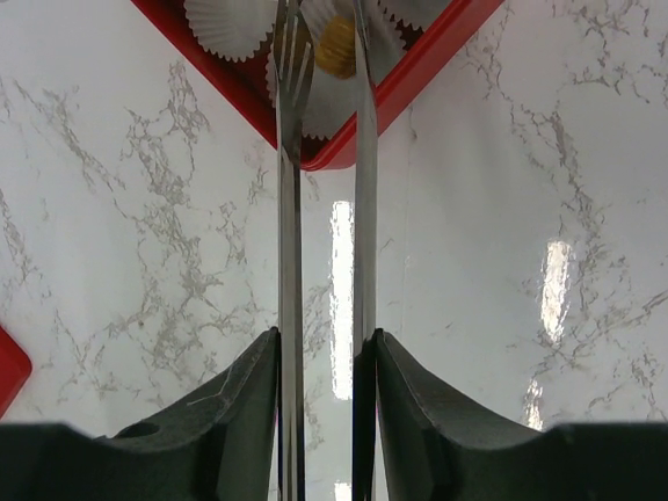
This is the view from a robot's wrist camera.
[INFO] gripper approach distance the red box at (239,81): 7 in
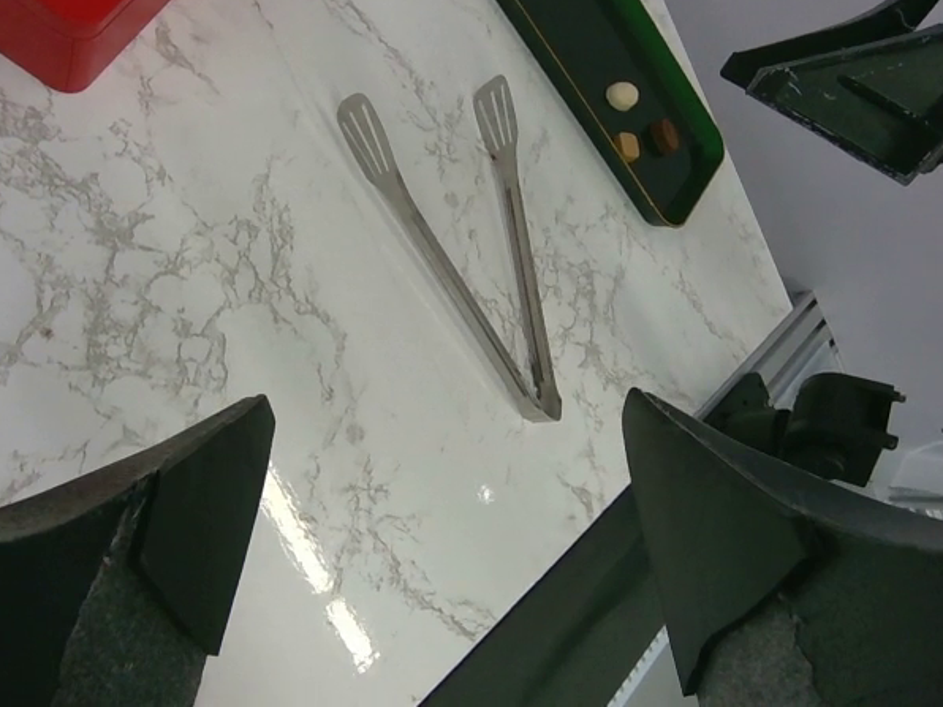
[INFO] gripper approach distance the red box at (59,10): 8 in
